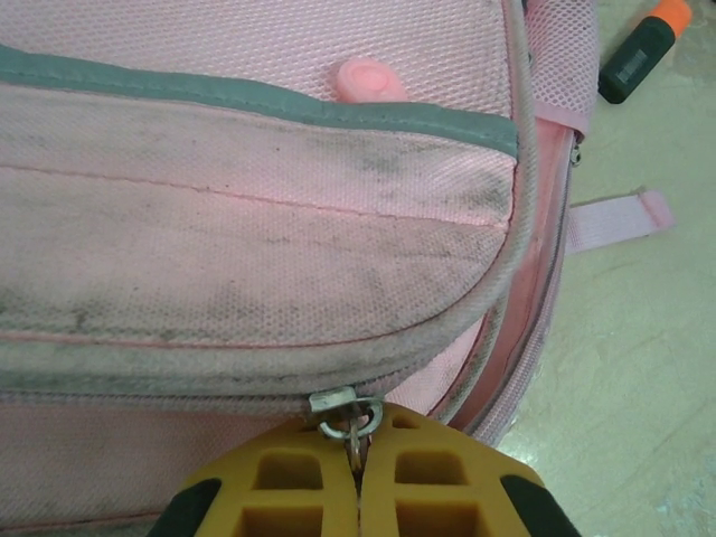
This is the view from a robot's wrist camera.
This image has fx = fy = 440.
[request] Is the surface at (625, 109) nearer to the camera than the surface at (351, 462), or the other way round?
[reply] surface at (351, 462)
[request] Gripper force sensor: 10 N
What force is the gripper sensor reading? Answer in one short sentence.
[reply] The gripper force sensor reads 10 N.
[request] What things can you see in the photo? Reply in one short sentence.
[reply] I can see a dirty pink bag with zippers, a highlighter, and yellow gripper jaws.
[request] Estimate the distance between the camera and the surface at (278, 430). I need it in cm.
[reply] 7.9
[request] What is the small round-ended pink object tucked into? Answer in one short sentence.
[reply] It is tucked into the front pocket of the bag.
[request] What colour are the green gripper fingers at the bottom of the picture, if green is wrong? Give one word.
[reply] Yellow
